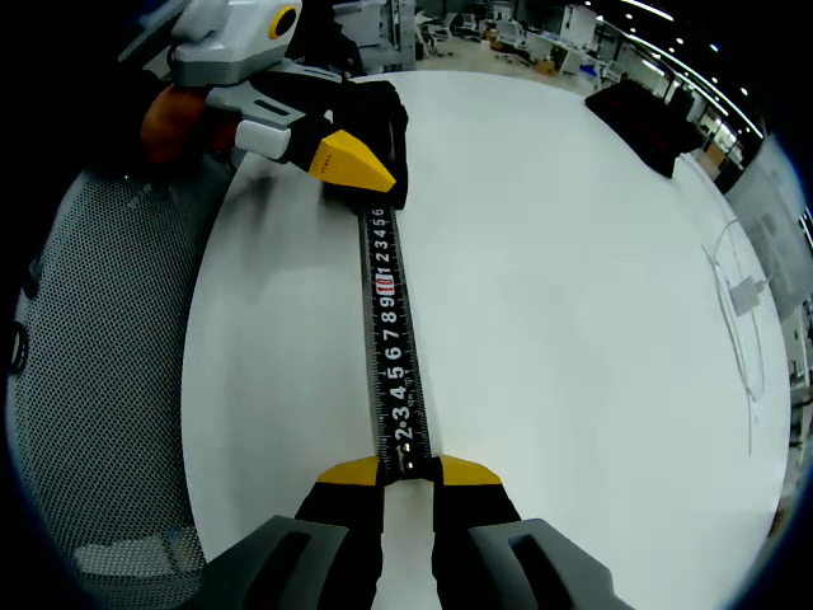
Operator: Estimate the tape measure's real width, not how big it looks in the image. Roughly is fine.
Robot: 0.02 meters.
